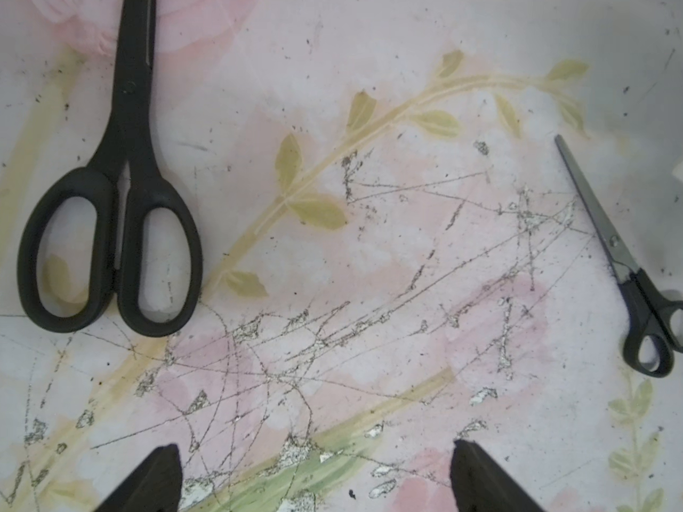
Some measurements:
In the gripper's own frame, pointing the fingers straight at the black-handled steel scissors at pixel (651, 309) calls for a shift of 20cm right and 3cm down.
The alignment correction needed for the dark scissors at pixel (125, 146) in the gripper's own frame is 8cm left and 6cm up.
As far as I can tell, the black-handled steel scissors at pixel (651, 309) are 22cm from the camera.
